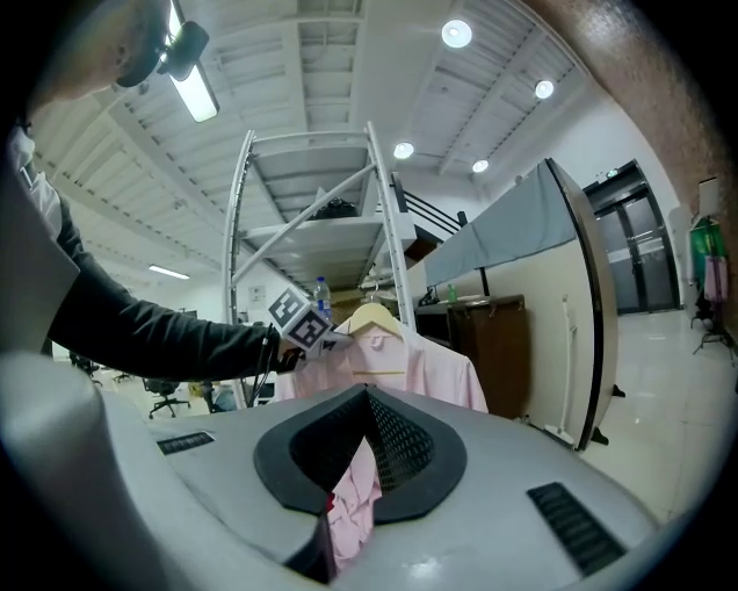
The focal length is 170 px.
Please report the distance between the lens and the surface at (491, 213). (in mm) about 1404mm
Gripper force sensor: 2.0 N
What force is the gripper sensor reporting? 2.0 N
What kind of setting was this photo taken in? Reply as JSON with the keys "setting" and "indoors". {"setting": "large workspace with a white ceiling", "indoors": true}
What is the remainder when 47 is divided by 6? 5
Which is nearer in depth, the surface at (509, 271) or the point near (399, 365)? the point near (399, 365)
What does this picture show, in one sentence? A fisheye view over a grey gripper shows a pink garment on a hanger in front of a metal shelving rack, with a dark-sleeved arm reaching in from the left.
